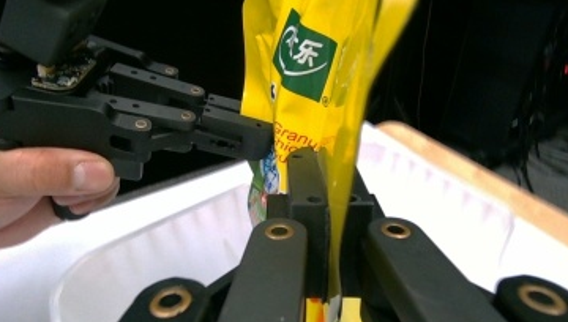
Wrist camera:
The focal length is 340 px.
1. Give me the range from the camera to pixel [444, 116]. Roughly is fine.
It's 143 centimetres away.
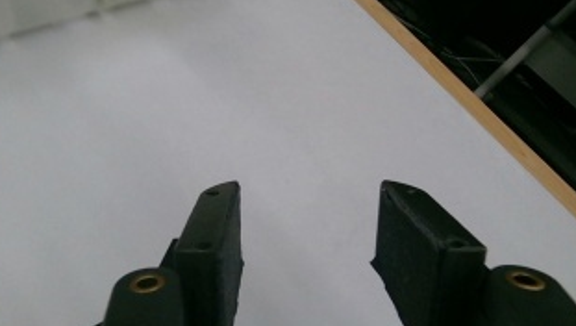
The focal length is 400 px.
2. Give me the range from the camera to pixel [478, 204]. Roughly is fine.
It's 31 centimetres away.
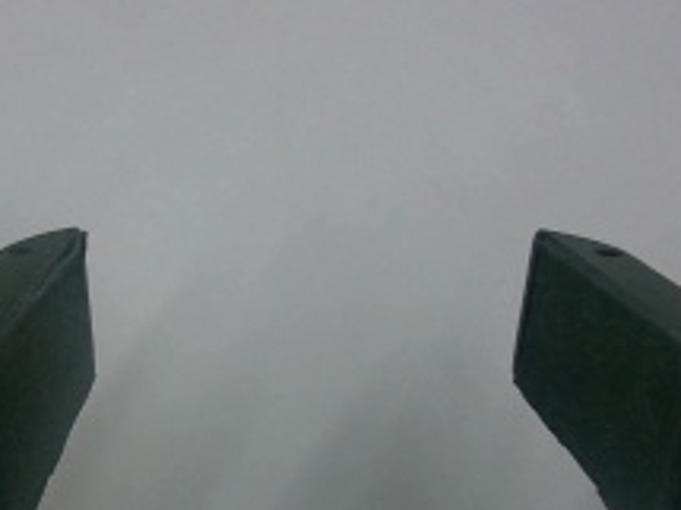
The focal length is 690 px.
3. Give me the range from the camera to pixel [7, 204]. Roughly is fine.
It's 19 centimetres away.
